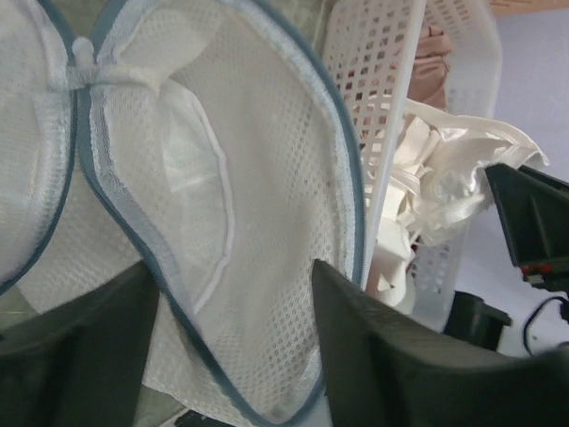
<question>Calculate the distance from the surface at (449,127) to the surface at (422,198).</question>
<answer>~6.6 cm</answer>
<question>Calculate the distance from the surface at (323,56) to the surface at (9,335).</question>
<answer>~36.0 cm</answer>
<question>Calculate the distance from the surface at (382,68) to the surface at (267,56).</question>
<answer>~14.7 cm</answer>
